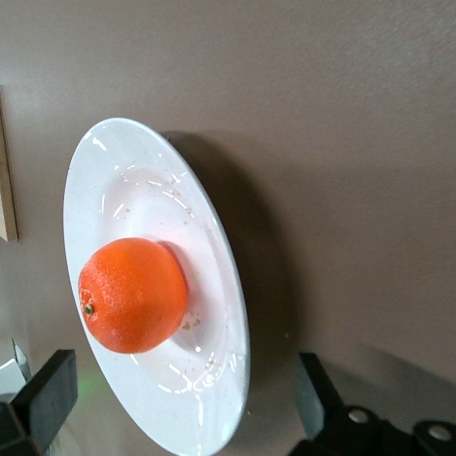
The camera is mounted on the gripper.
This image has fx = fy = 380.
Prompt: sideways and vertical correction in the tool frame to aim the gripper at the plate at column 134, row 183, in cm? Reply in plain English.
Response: To center the plate at column 134, row 183 on the tool axis, the gripper moves 4.5 centimetres left and 7.6 centimetres up.

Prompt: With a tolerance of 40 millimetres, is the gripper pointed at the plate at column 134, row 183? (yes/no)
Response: No.

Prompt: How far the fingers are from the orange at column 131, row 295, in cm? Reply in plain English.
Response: The distance from the fingertips to the orange at column 131, row 295 is 7.1 centimetres.

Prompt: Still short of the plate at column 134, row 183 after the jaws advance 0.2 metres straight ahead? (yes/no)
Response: No.

